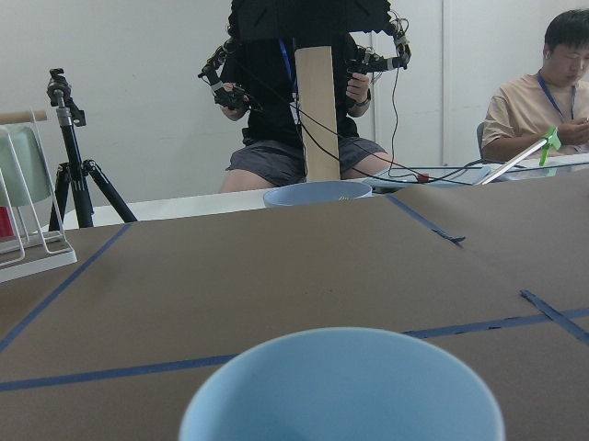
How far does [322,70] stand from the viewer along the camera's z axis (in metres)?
1.19

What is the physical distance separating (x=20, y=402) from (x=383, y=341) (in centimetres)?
22.5

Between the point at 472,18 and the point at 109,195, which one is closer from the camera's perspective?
the point at 109,195

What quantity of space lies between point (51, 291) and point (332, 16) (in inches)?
39.97

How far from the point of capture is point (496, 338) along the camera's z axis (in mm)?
276

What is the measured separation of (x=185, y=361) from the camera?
285 mm

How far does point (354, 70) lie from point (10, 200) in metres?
1.13

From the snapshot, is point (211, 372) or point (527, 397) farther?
point (211, 372)

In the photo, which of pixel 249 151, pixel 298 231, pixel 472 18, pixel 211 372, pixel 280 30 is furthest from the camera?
pixel 472 18

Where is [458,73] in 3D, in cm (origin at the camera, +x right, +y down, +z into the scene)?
(95.8, -87.4, 250.5)

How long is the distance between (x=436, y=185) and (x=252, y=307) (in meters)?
0.79

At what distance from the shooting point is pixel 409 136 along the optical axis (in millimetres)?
2571

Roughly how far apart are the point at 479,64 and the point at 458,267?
2.51m

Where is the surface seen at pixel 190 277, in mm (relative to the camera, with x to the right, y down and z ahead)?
(-103, 55, 424)

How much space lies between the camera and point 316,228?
0.54 meters

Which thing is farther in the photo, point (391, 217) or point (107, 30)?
point (107, 30)

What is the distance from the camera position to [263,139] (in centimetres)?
158.2

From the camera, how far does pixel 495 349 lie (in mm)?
265

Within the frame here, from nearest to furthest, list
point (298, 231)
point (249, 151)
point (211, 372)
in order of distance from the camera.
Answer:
point (211, 372) → point (298, 231) → point (249, 151)

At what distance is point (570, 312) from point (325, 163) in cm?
97.9

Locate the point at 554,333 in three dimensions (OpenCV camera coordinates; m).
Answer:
(0.167, 0.072, 0.275)

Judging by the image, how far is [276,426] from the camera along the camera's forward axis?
183mm

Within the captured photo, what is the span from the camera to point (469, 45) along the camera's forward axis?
246.8 cm
